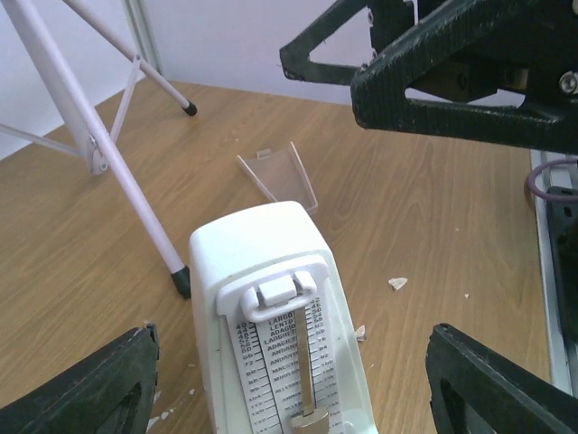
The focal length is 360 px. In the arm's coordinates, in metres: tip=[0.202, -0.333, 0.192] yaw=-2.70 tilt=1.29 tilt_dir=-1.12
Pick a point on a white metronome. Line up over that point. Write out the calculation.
White metronome: pixel (282, 366)
Spot straight below the gripper: (295, 409)
Error right in the picture ≈ -0.004 m
Error up in the picture ≈ 0.006 m
Picture right, in the arm's axes = (cos(yaw), sin(yaw)) = (cos(-2.70), sin(-2.70)) = (-0.904, -0.427)
Picture up, in the arm's axes = (-sin(yaw), cos(yaw)) = (0.427, -0.904)
Move = error right × picture right + error up × picture up = -0.004 × (-0.904, -0.427) + 0.006 × (0.427, -0.904) = (0.006, -0.004) m
Target = tip + move = (0.202, -0.333) + (0.006, -0.004) = (0.208, -0.337) m
Length of the move = √(0.006² + (-0.004)²) = 0.007 m
Already lined up (within 0.02 m)? 0.007 < 0.02, so yes
